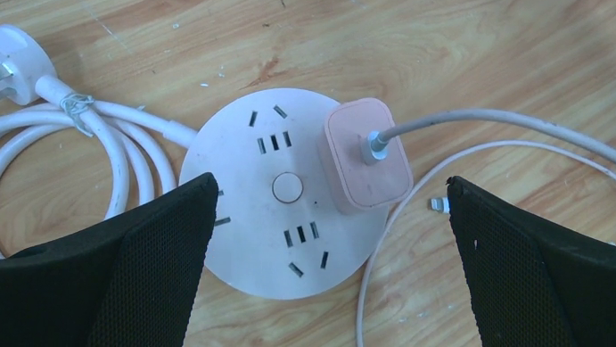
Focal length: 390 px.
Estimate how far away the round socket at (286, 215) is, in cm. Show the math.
True size ~ 9.8 cm
Opposite edges: (233, 102), (322, 291)
Size in pixels = sqrt((322 - 233)**2 + (291 - 102)**2) = 209 px
Depth = focal length * true size / size in pixels = 390 * 9.8 / 209 = 18.3 cm
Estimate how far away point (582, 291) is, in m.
0.069
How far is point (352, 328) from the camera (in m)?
0.199
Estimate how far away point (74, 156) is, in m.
0.198
